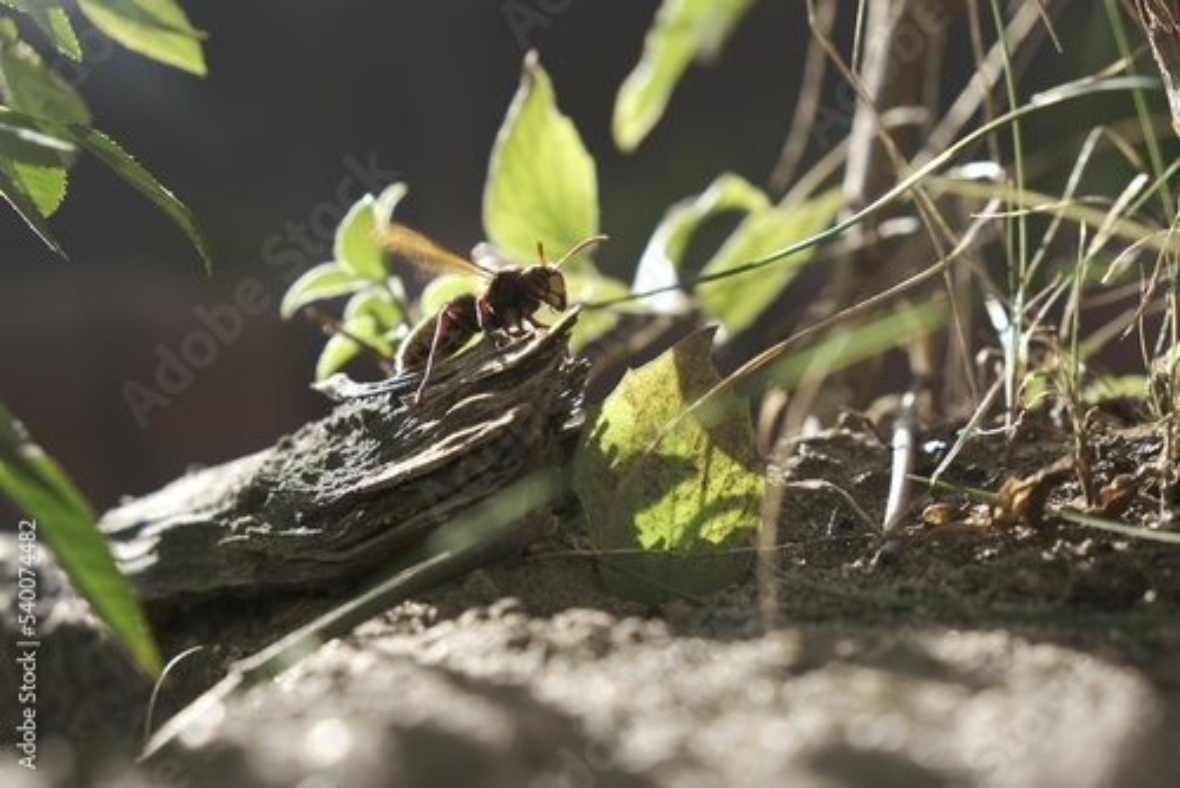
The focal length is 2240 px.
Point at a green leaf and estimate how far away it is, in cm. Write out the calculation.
Pixel: (671, 480)
Opposite edges: (669, 598), (676, 345)
Size in pixels = sqrt((676 - 669)**2 + (598 - 345)**2) = 253 px
Real size ~ 3.1 cm
Distance from the camera = focal length * real size / size in pixels = 2240 * 3.1 / 253 = 27.4 cm
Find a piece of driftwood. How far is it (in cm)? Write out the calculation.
Pixel: (355, 475)
Opposite edges: (128, 574), (581, 376)
Size in pixels = sqrt((581 - 128)**2 + (574 - 376)**2) = 494 px
Real size ~ 6.1 cm
Distance from the camera = focal length * real size / size in pixels = 2240 * 6.1 / 494 = 27.7 cm
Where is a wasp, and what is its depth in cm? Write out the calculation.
Pixel: (473, 307)
Opposite edges: (402, 343), (605, 239)
Size in pixels = sqrt((605 - 402)**2 + (343 - 239)**2) = 228 px
Real size ~ 3.1 cm
Distance from the camera = focal length * real size / size in pixels = 2240 * 3.1 / 228 = 30.5 cm
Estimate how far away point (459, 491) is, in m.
0.269
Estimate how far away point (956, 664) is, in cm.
21.8
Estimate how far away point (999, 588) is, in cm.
25.1
